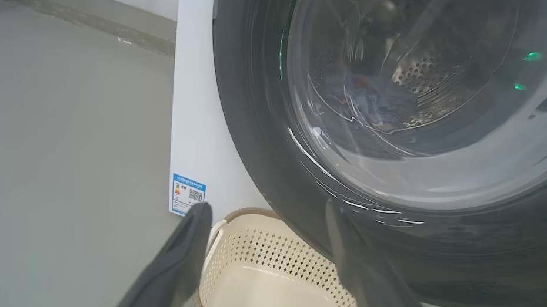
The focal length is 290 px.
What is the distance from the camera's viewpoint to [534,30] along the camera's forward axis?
12.54 inches

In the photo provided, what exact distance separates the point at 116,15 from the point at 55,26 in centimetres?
22.6

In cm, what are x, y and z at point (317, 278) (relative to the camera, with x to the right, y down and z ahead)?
(8.8, 24.8, 56.6)

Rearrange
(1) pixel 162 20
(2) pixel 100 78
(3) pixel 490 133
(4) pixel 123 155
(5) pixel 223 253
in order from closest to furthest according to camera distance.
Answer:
(3) pixel 490 133, (5) pixel 223 253, (4) pixel 123 155, (2) pixel 100 78, (1) pixel 162 20

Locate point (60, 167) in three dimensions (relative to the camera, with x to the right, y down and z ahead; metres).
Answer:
(-0.454, 0.029, 0.611)

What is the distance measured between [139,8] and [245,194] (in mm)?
958

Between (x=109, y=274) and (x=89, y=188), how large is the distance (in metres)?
0.204

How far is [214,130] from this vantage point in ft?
1.509

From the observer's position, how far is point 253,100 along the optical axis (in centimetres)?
38.4

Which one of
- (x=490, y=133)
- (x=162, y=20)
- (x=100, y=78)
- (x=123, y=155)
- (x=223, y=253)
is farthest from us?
(x=162, y=20)

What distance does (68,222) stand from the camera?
52.8 centimetres

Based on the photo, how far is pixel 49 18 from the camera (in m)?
1.055

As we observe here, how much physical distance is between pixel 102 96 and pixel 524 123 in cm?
93.0

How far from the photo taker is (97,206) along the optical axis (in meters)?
0.570

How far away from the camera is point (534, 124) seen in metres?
0.369

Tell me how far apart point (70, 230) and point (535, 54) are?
0.756 m

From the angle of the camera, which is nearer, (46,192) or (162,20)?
(46,192)

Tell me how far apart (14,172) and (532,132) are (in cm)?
89.2

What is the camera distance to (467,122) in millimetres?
395

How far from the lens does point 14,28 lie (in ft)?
3.103

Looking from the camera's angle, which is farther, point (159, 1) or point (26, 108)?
point (159, 1)

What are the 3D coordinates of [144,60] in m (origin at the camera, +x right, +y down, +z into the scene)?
(-0.438, -0.318, 0.988)
